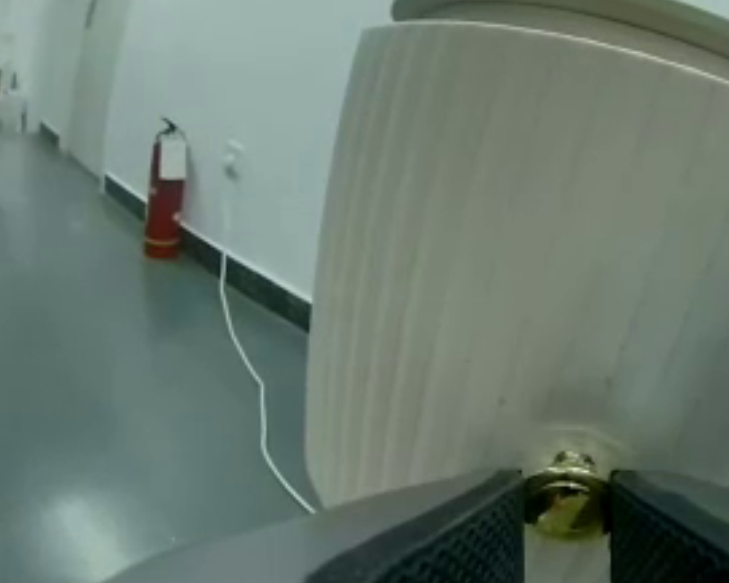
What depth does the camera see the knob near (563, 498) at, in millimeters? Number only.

88

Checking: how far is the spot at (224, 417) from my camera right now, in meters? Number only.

0.949

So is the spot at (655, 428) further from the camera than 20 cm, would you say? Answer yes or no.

no

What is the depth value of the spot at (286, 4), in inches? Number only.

45.3

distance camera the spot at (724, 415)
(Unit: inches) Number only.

2.9

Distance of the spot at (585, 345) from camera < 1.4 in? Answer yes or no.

no

